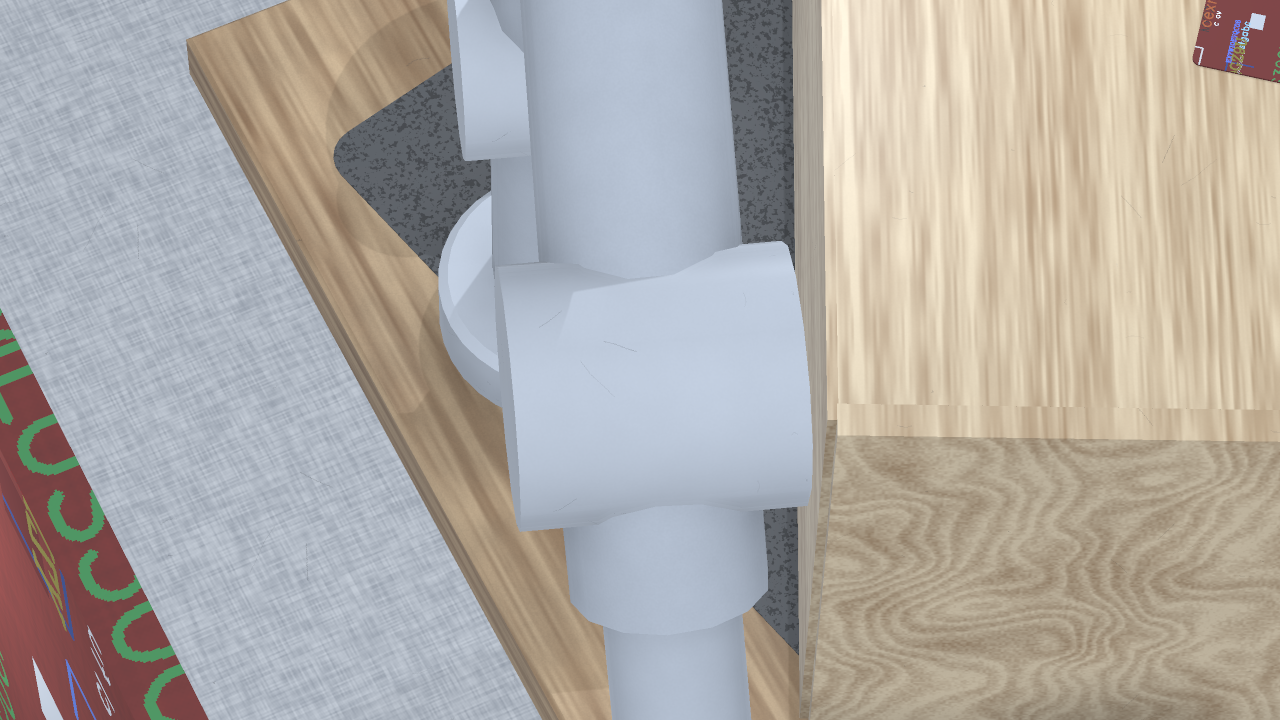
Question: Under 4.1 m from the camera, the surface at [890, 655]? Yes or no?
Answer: Yes

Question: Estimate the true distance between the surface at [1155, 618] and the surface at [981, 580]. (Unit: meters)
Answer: Roughly 0.07 m in a straight line.

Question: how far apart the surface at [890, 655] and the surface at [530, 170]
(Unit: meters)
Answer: Somewhere around 0.23 m.

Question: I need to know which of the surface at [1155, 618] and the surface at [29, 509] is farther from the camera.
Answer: That would be the surface at [1155, 618].

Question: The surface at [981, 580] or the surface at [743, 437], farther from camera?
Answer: The more distant is the surface at [981, 580].

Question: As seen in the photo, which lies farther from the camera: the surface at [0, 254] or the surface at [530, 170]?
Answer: The surface at [0, 254].

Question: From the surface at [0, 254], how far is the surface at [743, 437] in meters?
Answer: They're about 1.52 m apart.

